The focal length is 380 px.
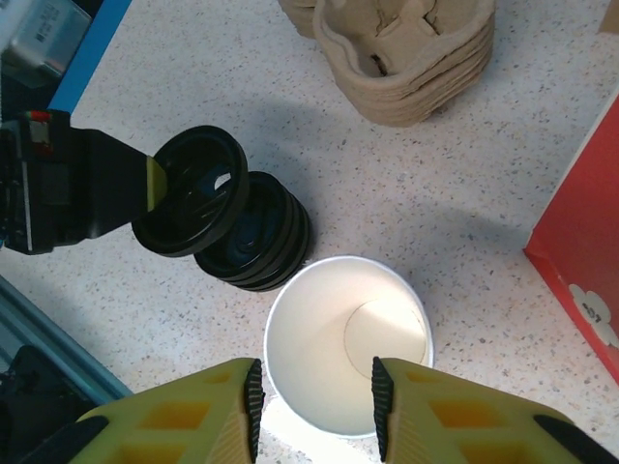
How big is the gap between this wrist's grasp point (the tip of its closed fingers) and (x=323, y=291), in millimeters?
141

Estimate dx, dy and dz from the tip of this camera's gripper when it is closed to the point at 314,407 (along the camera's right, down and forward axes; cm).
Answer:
(0.1, 5.4, 10.2)

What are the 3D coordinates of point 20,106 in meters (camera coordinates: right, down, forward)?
(-0.407, -0.181, 0.525)

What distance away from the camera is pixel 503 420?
0.203ft

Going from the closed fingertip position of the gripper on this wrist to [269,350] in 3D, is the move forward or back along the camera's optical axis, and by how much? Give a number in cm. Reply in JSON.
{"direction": "forward", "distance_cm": 10.8}

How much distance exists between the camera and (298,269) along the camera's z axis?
0.990 feet

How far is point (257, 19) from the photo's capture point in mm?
417

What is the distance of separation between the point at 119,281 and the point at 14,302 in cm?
17.6

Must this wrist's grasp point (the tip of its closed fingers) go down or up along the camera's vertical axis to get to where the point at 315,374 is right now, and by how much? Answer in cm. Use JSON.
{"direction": "down", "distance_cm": 5.1}

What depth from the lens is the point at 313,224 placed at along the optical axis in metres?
0.332

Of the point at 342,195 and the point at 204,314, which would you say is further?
the point at 204,314

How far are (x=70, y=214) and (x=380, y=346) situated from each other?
8.69 inches

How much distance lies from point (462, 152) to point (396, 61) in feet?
0.286

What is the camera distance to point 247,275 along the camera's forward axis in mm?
273

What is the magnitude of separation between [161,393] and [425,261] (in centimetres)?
24.7

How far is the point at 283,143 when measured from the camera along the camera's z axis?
36.4 cm

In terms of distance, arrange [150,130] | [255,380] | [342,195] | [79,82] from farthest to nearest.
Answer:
[79,82], [150,130], [342,195], [255,380]

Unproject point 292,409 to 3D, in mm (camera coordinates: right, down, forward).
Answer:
(-9, 86, 186)

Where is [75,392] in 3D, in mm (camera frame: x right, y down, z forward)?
(-239, 159, 380)

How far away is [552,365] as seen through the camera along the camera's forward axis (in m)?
0.243

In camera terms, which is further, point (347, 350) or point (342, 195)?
point (342, 195)

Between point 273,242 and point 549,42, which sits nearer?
point 273,242

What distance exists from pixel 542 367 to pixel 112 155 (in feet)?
0.968

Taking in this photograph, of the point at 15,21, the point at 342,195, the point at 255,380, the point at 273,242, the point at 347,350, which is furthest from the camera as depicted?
the point at 342,195

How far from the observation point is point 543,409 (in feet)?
0.213

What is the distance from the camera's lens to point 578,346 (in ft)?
0.788

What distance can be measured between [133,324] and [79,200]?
214 millimetres
